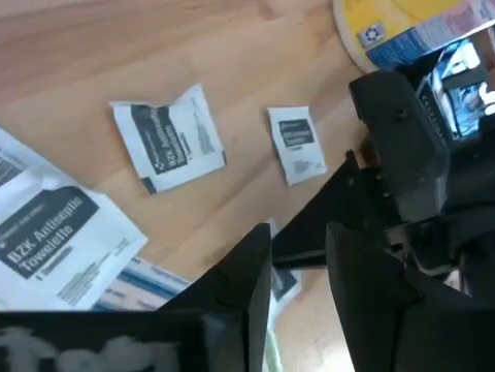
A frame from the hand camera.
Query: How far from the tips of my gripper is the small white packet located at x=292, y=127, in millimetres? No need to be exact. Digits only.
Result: 156
